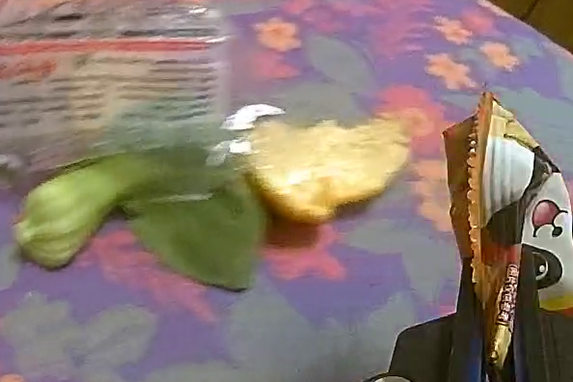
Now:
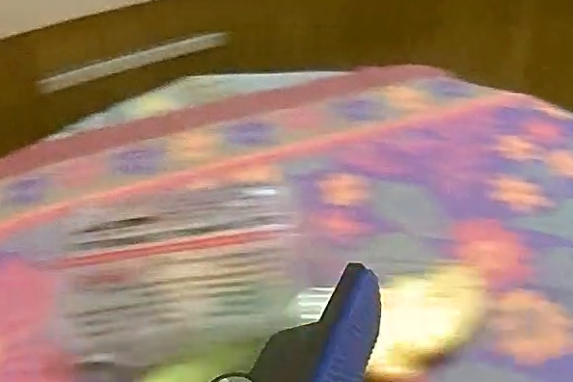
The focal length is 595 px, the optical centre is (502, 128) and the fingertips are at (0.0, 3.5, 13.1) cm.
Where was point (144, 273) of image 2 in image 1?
[64, 67]
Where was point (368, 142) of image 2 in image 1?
out of view
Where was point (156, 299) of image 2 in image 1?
[72, 95]
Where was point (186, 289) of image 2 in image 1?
[106, 88]
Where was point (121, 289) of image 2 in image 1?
[35, 82]
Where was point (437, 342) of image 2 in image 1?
[356, 192]
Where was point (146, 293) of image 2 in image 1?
[62, 88]
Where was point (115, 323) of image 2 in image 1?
[23, 116]
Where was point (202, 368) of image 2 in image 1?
[111, 178]
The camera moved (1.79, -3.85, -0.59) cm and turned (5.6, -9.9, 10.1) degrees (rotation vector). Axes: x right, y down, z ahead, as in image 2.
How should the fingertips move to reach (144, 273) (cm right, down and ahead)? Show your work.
Same point in image 1: (64, 67)
Lens distortion: too large to triangulate
Depth ≈ 21.1 cm
Right of the camera ≈ -15.0 cm
Down from the camera ≈ 6.1 cm
Offset = (right, down, depth) − fingertips = (-15.0, 6.1, 21.1) − (0.0, 3.5, 13.1) = (-15.0, 2.6, 8.0) cm
Between the fingers? no
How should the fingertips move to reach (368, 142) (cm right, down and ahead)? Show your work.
Same point in image 1: out of view, so can't triangulate
Depth ≈ 37.6 cm
Right of the camera = (x − centre x) × depth ÷ focal length = (368 − 502) × 37.6 ÷ 595 = -8.5 cm
Down from the camera = (y − centre y) × depth ÷ focal length = (142 − 128) × 37.6 ÷ 595 = 0.9 cm
Offset = (right, down, depth) − fingertips = (-8.5, 0.9, 37.6) − (0.0, 3.5, 13.1) = (-8.5, -2.6, 24.5) cm
Between the fingers? no
